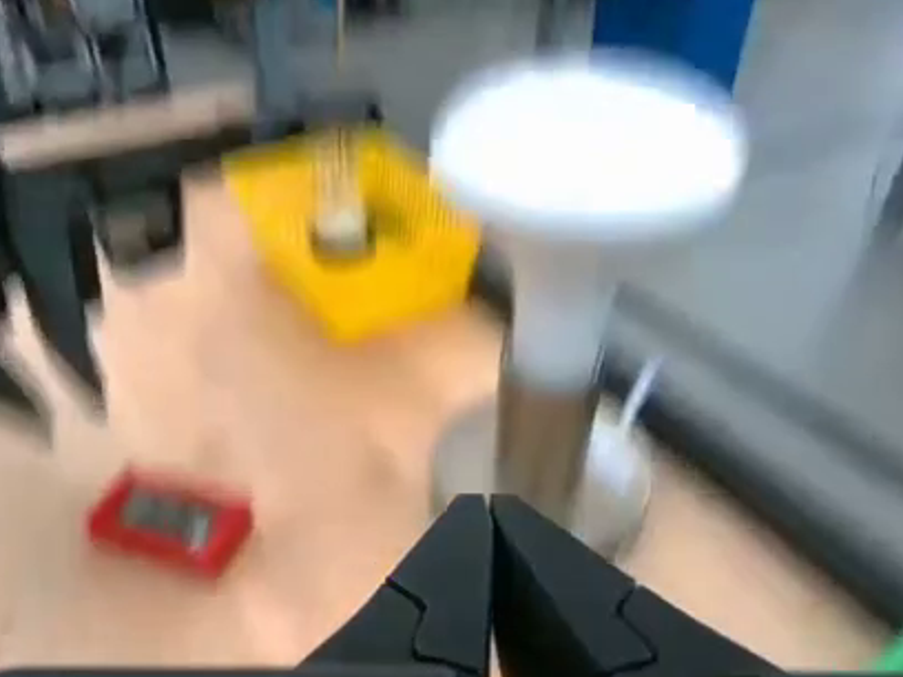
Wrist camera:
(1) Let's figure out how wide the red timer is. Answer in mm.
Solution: 35
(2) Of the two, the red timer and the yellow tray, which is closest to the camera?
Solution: red timer
